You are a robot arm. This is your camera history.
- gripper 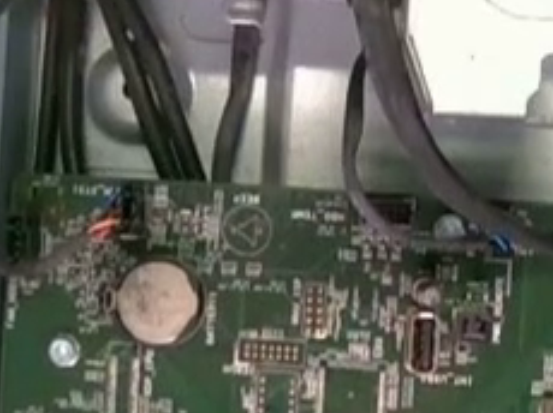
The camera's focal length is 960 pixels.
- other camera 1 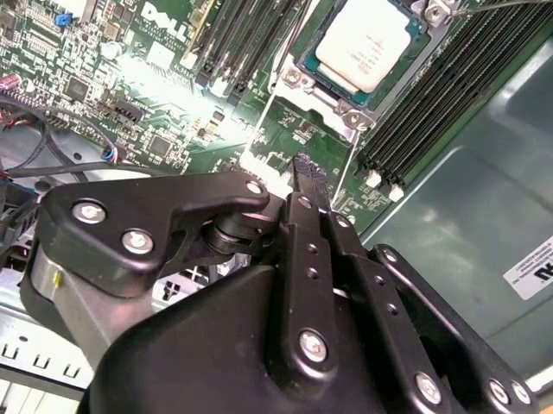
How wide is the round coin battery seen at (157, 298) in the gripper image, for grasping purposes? ~2.1 cm
